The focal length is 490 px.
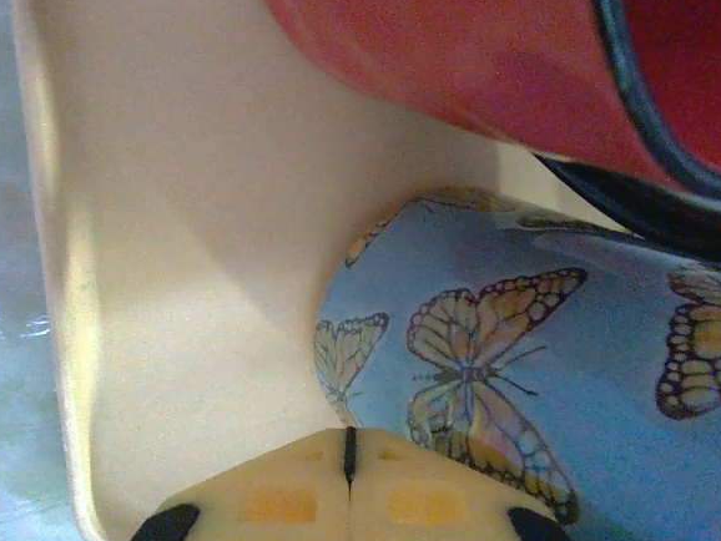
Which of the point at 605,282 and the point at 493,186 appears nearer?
the point at 605,282

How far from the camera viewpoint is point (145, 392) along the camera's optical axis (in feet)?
0.40

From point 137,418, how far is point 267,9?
10.3cm

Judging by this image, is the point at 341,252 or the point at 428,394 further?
the point at 341,252

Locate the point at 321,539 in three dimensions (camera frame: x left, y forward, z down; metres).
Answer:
(0.005, 0.057, 0.032)

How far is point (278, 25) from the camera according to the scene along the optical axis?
10.4 centimetres

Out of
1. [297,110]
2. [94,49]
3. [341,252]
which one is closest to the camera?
[94,49]

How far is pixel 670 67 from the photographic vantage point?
0.265ft

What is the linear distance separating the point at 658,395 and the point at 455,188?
0.281 ft

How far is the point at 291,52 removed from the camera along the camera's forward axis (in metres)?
0.11

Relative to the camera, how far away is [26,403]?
11.2cm

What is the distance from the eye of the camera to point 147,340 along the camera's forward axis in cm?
11.8

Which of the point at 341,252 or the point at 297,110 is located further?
the point at 341,252

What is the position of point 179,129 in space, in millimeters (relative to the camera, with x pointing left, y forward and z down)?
(39, 104, -30)

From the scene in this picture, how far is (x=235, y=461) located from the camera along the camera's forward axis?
145 millimetres

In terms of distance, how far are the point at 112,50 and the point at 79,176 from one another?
0.084ft

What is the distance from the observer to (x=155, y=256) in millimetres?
111

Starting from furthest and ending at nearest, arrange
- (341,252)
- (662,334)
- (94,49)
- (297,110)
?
(341,252) → (297,110) → (94,49) → (662,334)

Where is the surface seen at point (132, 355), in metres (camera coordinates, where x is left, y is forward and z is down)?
(0.056, 0.117, 0.021)

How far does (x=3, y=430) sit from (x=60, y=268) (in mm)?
46

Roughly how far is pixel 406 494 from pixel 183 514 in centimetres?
3.0

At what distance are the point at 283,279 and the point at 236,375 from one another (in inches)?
1.19

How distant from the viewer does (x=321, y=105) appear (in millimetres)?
117
